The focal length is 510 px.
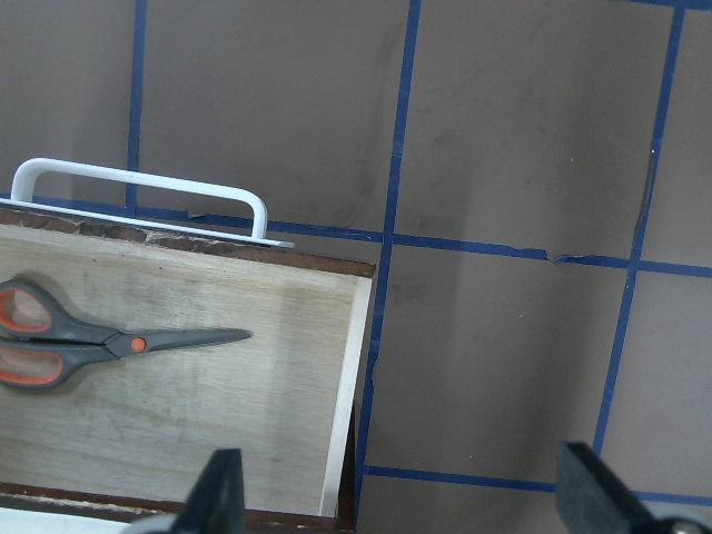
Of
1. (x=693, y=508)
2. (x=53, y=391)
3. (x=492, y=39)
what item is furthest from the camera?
(x=693, y=508)

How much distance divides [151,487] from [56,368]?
0.109 metres

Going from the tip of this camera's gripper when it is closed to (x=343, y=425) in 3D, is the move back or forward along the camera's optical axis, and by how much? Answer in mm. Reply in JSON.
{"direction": "forward", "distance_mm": 203}

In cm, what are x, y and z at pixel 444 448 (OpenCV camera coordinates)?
(8.3, 18.8, 52.3)

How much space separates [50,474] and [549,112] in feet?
1.658

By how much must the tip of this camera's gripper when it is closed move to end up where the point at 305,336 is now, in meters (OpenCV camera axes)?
(-0.051, -0.009, 0.204)

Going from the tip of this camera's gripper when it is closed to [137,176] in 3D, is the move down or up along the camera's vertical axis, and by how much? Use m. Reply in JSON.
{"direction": "up", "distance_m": 0.117}

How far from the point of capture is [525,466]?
0.526 meters

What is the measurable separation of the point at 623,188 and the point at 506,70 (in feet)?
0.513

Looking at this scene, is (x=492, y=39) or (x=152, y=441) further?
(x=492, y=39)

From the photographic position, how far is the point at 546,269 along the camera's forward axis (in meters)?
0.495

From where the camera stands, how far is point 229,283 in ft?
1.185

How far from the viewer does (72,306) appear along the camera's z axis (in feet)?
1.186

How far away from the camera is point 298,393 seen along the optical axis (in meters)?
0.367

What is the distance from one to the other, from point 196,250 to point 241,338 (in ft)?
0.288

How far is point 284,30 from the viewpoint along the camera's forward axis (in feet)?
1.513

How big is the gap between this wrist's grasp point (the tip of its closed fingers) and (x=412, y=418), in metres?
0.373

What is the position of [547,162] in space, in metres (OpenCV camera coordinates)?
(0.173, -0.094, 0.480)

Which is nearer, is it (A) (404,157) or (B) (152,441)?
(B) (152,441)

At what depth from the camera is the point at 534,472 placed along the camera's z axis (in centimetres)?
52.7

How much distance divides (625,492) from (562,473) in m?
0.028

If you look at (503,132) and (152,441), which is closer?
(152,441)

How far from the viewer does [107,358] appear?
0.357 m

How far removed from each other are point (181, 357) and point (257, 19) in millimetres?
303

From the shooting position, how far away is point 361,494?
53.1cm

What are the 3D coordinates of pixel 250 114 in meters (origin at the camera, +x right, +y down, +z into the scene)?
(-0.102, -0.138, 0.472)

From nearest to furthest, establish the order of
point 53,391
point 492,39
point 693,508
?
point 53,391 → point 492,39 → point 693,508
